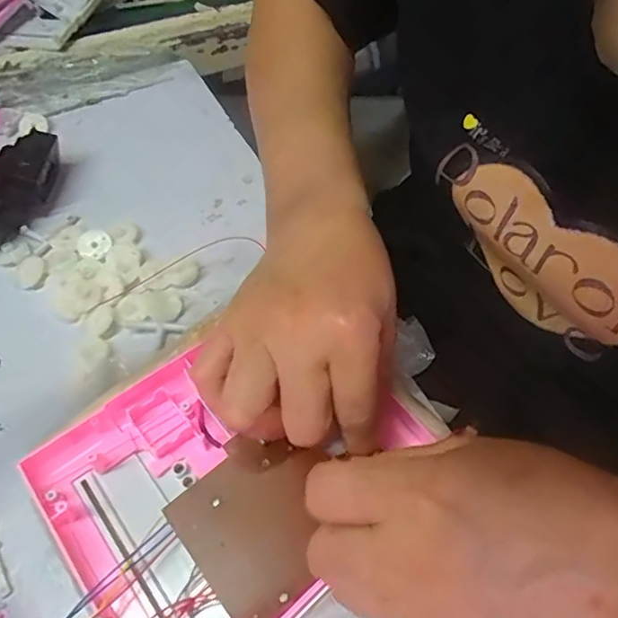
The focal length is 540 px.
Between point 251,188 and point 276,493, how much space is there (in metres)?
0.248

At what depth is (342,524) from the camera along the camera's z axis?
0.212 m

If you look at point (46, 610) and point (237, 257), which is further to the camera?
point (237, 257)

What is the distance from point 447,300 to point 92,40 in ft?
1.392

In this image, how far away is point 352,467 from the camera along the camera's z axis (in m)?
0.215

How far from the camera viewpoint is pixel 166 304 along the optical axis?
373mm

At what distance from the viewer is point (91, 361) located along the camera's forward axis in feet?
1.136

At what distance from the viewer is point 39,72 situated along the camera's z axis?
0.493 meters

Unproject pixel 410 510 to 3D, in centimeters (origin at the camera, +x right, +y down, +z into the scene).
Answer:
(3.7, 7.1, 19.9)

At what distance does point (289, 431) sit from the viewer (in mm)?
248

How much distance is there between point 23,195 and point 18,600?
0.257m

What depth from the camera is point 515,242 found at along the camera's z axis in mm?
246

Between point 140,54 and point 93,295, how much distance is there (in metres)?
0.284

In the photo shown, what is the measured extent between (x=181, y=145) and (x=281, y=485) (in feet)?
1.080

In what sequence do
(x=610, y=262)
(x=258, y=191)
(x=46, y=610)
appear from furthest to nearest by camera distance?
1. (x=258, y=191)
2. (x=46, y=610)
3. (x=610, y=262)

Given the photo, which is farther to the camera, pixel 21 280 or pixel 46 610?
pixel 21 280

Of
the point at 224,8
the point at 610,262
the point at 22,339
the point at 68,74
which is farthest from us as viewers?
the point at 224,8

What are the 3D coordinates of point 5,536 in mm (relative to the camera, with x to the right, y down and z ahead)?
(-153, 114, 299)

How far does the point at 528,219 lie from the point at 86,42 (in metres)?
0.480

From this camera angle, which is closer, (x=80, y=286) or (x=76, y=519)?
(x=76, y=519)

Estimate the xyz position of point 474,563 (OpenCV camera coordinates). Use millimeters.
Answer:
(58, 88, 194)

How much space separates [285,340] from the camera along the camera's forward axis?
9.53 inches

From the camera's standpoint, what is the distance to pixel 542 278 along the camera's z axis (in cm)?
24.1
